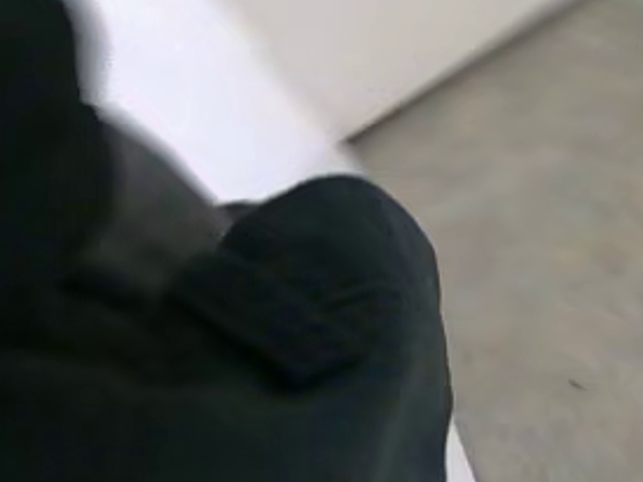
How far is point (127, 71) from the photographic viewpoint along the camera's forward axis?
1.697 feet

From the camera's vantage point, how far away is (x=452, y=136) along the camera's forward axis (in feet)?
2.892

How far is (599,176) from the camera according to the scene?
76.5 centimetres

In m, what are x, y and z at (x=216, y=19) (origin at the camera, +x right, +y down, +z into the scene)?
(-0.084, -0.180, 0.755)

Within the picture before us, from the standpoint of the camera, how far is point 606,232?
735 millimetres

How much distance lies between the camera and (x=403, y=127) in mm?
925

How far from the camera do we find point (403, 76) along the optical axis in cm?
90.3

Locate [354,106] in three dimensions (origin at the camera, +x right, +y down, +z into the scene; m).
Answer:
(0.034, -0.133, 0.913)

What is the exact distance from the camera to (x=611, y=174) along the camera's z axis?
75.9 centimetres

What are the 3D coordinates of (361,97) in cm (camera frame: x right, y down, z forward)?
(4.0, -14.1, 90.6)

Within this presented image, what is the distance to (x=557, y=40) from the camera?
86.8 centimetres

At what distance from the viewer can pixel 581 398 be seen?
26.68 inches
